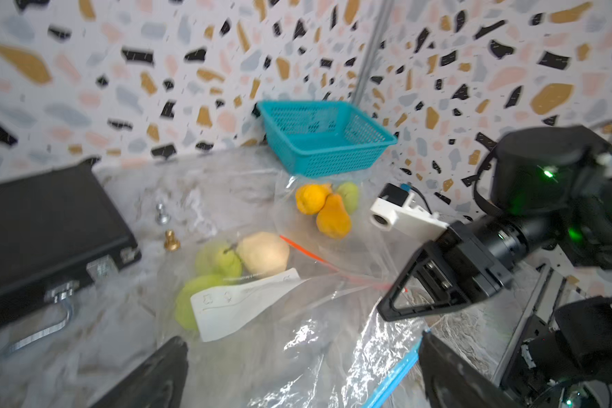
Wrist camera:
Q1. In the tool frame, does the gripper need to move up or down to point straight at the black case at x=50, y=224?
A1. down

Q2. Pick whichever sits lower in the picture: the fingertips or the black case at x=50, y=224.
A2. the fingertips

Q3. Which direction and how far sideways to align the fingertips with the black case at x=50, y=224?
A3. 0.345 m left

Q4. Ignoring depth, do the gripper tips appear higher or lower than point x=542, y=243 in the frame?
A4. lower

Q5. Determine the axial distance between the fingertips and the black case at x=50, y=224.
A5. 0.215 m

